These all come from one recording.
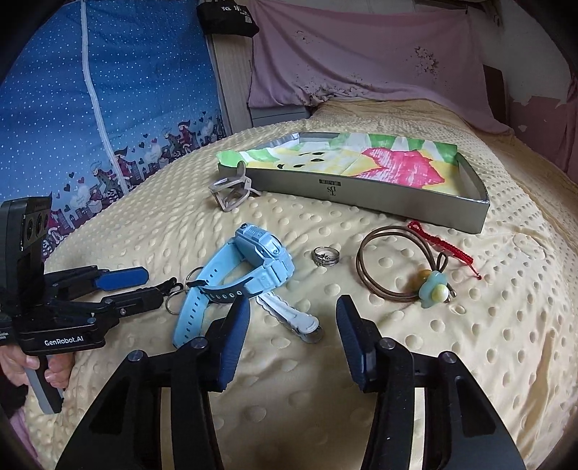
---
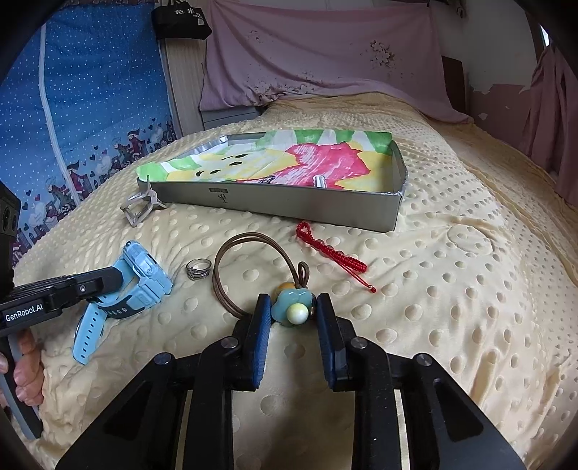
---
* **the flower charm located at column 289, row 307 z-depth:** 10.9 centimetres
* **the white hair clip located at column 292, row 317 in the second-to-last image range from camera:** 12.9 centimetres
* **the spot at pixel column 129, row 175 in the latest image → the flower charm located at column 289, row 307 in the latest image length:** 46.4 centimetres
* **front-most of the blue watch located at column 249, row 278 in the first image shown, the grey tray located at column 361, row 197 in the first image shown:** the blue watch
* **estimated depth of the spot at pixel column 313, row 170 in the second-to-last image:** 31.4 centimetres
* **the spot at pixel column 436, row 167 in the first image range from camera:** 29.9 centimetres
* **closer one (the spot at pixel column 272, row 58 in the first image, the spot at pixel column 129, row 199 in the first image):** the spot at pixel column 129, row 199 in the first image
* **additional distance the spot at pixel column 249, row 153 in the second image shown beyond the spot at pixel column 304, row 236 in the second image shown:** 22.6 centimetres
